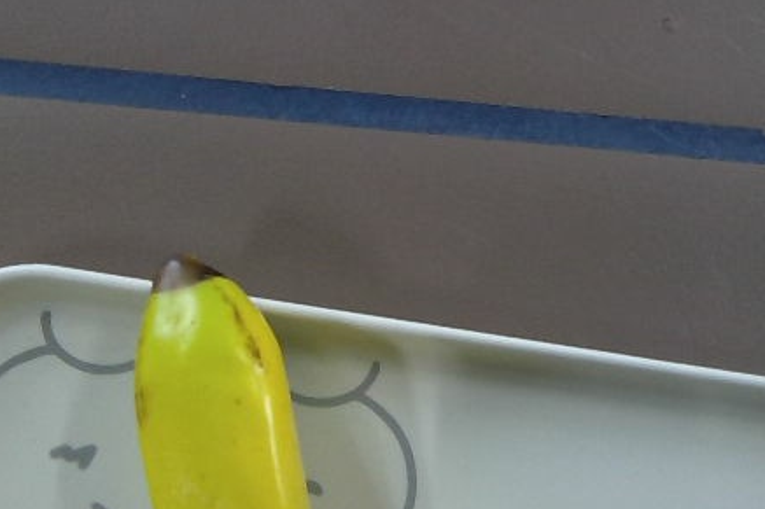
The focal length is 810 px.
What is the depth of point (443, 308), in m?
0.213
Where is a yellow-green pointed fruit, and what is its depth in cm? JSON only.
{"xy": [226, 478], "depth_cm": 16.7}
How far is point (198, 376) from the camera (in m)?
0.170
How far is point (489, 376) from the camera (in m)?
0.209
